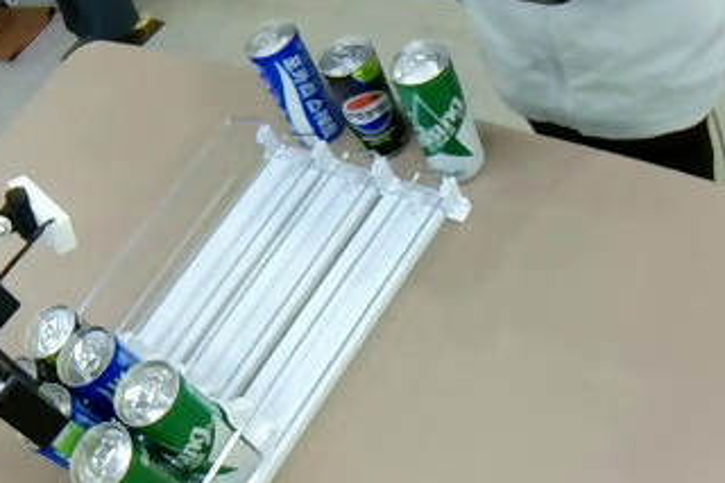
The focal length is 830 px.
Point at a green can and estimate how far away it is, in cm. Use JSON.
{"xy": [155, 400], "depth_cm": 54.3}
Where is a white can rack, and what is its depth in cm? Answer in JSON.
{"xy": [282, 243], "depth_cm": 76.5}
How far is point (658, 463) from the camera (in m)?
0.546
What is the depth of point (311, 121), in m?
0.800
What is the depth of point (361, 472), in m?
0.622
